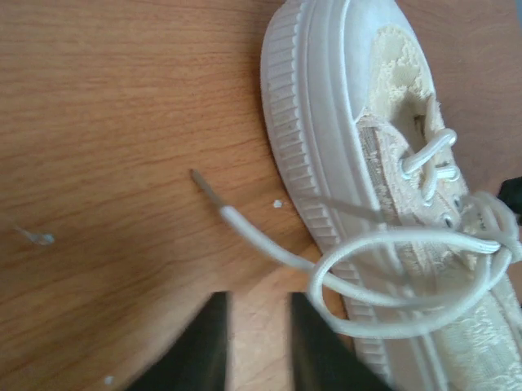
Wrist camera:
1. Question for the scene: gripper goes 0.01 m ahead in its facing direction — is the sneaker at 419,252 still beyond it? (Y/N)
Y
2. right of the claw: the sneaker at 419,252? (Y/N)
Y
